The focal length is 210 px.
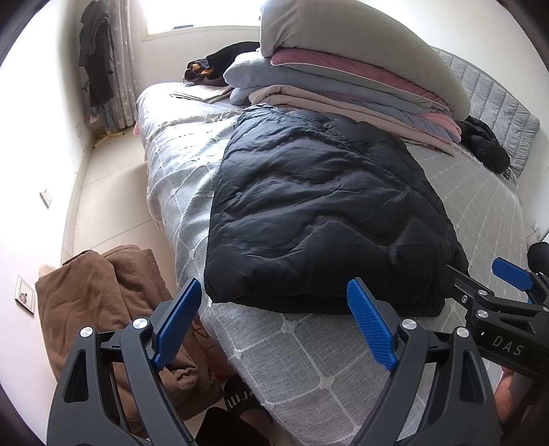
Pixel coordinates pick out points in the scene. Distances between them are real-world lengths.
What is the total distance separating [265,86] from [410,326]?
658 millimetres

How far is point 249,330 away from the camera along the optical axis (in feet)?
0.648

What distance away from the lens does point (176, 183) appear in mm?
352

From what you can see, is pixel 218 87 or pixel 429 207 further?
pixel 218 87

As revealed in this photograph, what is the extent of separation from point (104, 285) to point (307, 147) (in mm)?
376

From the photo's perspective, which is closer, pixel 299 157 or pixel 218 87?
pixel 299 157

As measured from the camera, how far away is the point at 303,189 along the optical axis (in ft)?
0.630

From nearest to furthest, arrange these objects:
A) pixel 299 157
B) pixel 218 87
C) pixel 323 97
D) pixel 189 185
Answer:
1. pixel 299 157
2. pixel 189 185
3. pixel 323 97
4. pixel 218 87

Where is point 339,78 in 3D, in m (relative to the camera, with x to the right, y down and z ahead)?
(0.189, -0.406, 0.463)

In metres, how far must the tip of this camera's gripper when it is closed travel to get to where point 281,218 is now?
0.063

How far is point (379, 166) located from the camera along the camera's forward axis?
8.91 inches

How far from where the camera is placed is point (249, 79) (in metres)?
0.520

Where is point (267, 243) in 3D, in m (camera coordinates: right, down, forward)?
(-0.003, 0.015, 0.168)

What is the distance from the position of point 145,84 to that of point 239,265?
7.919 ft

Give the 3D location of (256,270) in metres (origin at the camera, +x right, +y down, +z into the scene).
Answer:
(-0.011, 0.034, 0.156)

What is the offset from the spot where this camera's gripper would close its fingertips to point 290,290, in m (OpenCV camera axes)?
(0.015, 0.016, 0.027)

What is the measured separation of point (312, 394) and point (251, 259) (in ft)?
0.498

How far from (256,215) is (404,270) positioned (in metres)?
0.141

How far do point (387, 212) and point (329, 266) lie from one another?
82 mm

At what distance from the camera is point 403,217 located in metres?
0.178

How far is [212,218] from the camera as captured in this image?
0.208 meters

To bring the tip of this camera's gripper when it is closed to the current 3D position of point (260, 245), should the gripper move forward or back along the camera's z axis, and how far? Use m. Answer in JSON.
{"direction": "forward", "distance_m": 0.038}

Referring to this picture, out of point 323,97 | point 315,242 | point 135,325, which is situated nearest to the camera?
point 135,325

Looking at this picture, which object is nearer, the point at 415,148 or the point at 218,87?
the point at 415,148

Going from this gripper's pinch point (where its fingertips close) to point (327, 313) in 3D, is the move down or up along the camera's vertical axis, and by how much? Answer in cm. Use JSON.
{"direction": "down", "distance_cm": 5.9}

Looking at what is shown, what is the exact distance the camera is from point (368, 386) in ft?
0.514

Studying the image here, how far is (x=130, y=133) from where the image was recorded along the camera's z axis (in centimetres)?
165.2
